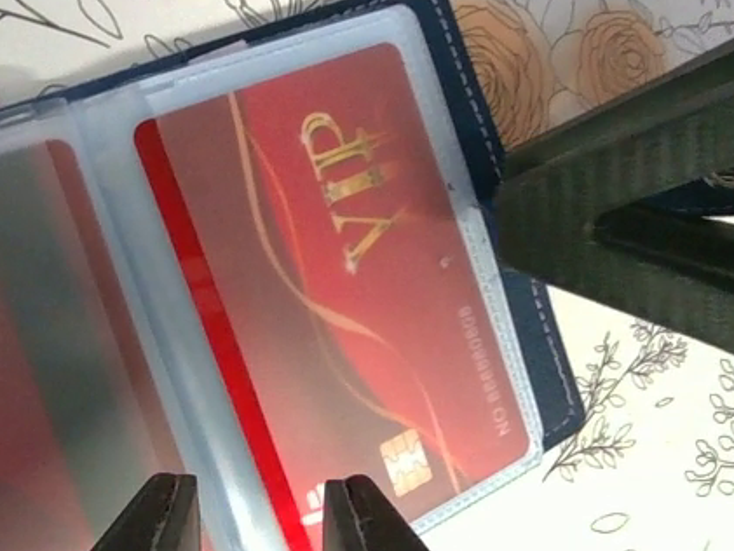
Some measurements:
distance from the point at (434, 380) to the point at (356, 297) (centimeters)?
2.3 centimeters
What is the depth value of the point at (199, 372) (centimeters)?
12.4 centimeters
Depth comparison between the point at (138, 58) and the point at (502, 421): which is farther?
The point at (502, 421)
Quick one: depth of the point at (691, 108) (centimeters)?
11.8 centimeters
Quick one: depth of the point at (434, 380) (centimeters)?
14.8 centimeters
